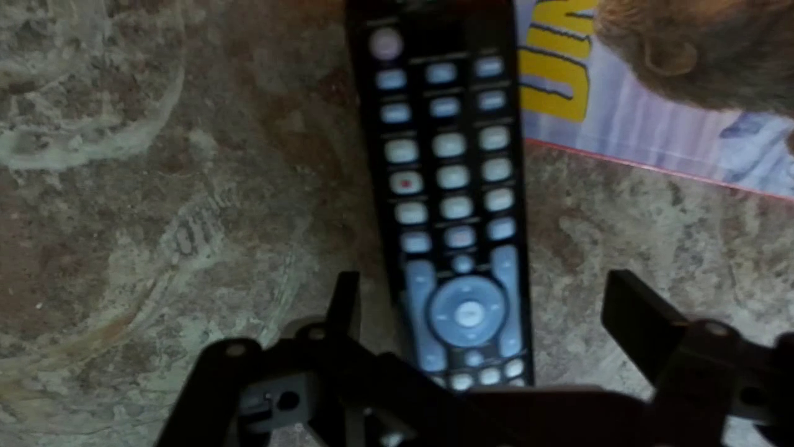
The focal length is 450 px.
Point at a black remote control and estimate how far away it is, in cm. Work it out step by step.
Location: (450, 162)
Endpoints: (373, 196), (524, 190)
Size in pixels = √((524 − 373)² + (196 − 190)²) = 151 px
Real size ≈ 4.5 cm
Depth = focal length × real size / size in pixels = 450 × 4.5 / 151 = 13.4 cm
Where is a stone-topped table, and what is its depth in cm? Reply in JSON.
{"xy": [205, 236], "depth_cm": 16.8}
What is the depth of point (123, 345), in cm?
18.3
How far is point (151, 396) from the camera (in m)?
0.191
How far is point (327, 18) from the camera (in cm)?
14.4
